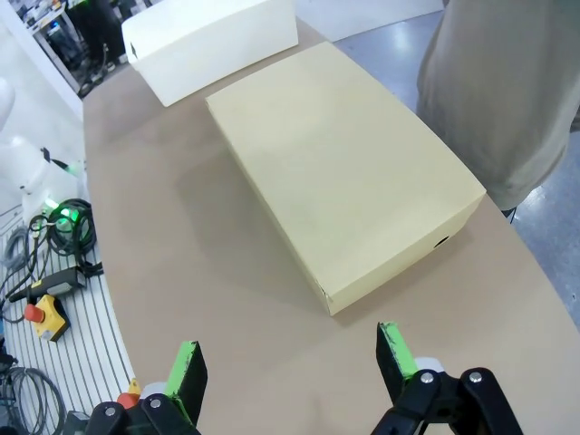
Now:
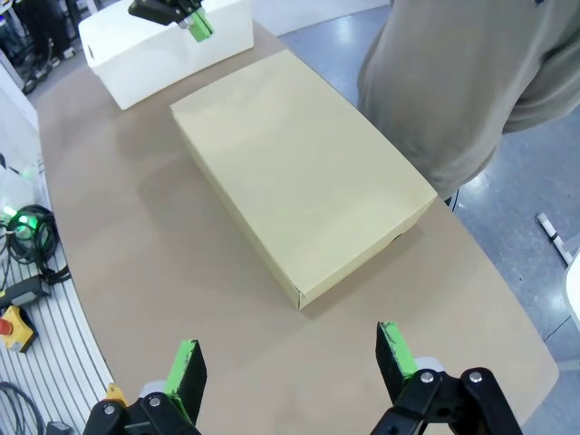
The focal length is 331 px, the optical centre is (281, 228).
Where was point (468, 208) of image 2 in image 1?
[523, 221]
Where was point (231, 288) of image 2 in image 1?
[263, 289]
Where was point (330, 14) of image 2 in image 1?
[384, 20]
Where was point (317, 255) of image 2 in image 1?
[348, 254]
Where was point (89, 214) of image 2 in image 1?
[128, 208]
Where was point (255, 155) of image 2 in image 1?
[288, 147]
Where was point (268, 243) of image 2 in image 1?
[297, 239]
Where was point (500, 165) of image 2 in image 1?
[557, 175]
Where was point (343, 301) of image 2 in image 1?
[381, 309]
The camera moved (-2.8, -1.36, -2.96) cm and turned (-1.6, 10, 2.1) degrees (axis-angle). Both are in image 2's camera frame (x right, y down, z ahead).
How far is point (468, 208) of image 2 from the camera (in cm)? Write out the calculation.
Match in image 1: (523, 221)
Lens distortion: too large to triangulate
Depth ≈ 128.9 cm
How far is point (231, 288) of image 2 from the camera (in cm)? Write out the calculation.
Match in image 1: (263, 289)
Lens distortion: small
With the camera's turn undone = (263, 289) rotated by (1.6, -10, -2.1) degrees = (206, 283)
Parallax in x = 206 − 231 = -25 px
Pixels from centre = 206 − 281 = -75 px
Depth = (focal length × move right − pixels from centre × move ahead) ÷ parallax = (331 × (-2.8) − (-75) × (-2.96)) ÷ (-25) = (-926.8 − 222) ÷ (-25) = -1148.8 ÷ (-25) = 46.0 cm
